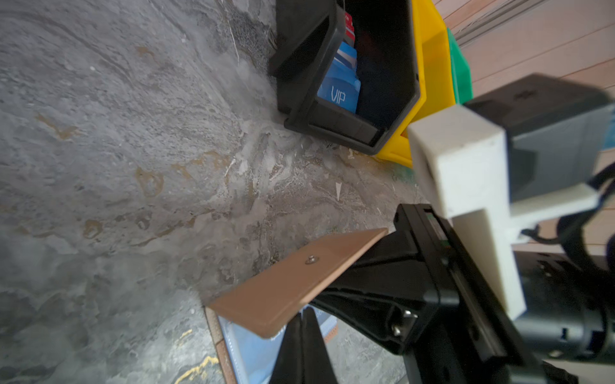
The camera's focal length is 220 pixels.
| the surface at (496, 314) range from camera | 3.8 inches |
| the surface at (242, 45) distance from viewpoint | 6.9 inches |
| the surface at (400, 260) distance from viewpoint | 4.9 inches |
